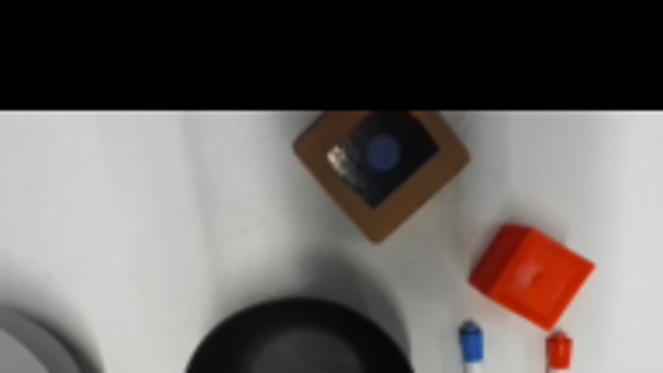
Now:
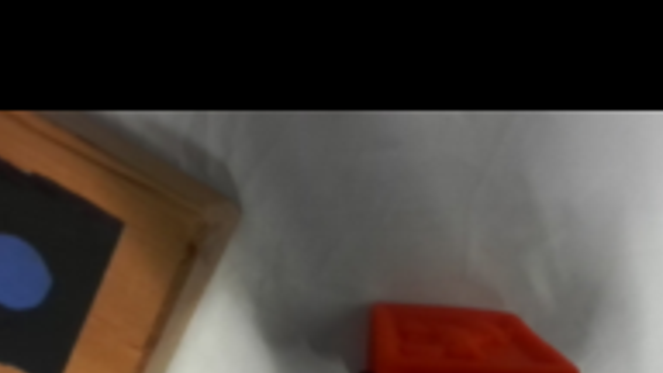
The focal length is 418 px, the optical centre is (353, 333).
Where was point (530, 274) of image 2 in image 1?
[564, 235]
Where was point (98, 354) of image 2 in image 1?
[397, 202]
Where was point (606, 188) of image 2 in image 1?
[605, 207]
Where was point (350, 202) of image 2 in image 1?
[502, 178]
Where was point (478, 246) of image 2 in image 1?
[547, 216]
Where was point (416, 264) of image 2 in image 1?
[519, 215]
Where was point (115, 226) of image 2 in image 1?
[433, 152]
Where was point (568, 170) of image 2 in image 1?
[592, 195]
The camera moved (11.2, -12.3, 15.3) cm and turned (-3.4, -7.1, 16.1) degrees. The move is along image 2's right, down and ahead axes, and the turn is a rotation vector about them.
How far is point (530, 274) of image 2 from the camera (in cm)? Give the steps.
Match in image 1: (564, 235)
Lens distortion: small
Corrected for the turn = (564, 235) rotated by (3.4, 7.1, -16.1) degrees = (595, 133)
Parallax in y = 133 - 274 = -141 px
Pixels from centre = 133 - 333 = -200 px
Depth = (focal length * move down - pixels from centre * move ahead) / parallax = (418 * (-12.3) - (-200) * 15.3) / (-141) = (-5141.4 - (-3060)) / (-141) = -2081.4 / (-141) = 14.8 cm
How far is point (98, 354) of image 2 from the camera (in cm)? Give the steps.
Match in image 1: (397, 202)
Lens distortion: small
Corrected for the turn = (397, 202) rotated by (3.4, 7.1, -16.1) degrees = (408, 157)
Parallax in x = 408 - 98 = 310 px
Pixels from centre = 408 - 353 = 55 px
Depth = (focal length * move right - pixels from centre * move ahead) / parallax = (418 * 11.2 - 55 * 15.3) / 310 = (4681.6 - 841.5) / 310 = 3840.1 / 310 = 12.4 cm
